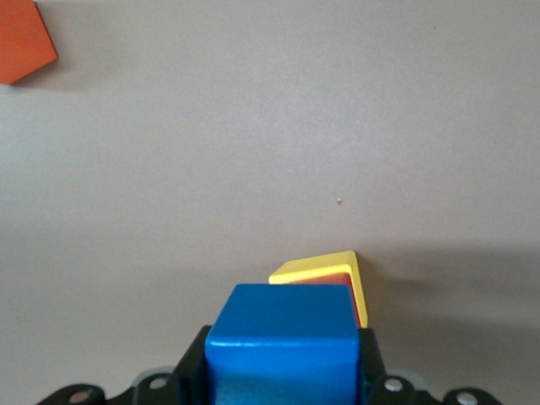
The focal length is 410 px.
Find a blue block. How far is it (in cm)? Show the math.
Location: (280, 342)
Opposite edges: (209, 368), (356, 368)
Apparent span = 356 − 209 = 147 px
Real span ≈ 4.6 cm
Depth = focal length × real span / apparent span = 410 × 4.6 / 147 = 12.8 cm
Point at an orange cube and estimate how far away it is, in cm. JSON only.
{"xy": [16, 44], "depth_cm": 27.7}
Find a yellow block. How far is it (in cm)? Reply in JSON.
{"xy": [306, 271], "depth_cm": 23.6}
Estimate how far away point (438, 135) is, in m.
0.27
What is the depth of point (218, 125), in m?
0.29
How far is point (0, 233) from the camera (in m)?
0.33
